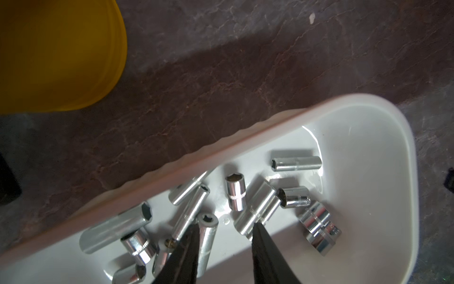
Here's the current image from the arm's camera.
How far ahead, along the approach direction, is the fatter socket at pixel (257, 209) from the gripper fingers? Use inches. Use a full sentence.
To be level with the fatter socket at pixel (257, 209), the gripper must still advance 1.6 inches.

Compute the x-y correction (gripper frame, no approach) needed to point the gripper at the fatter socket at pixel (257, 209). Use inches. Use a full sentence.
In the gripper's frame, pointing the fingers straight at the fatter socket at pixel (257, 209) calls for a shift of 1.2 inches to the right and 1.2 inches down.

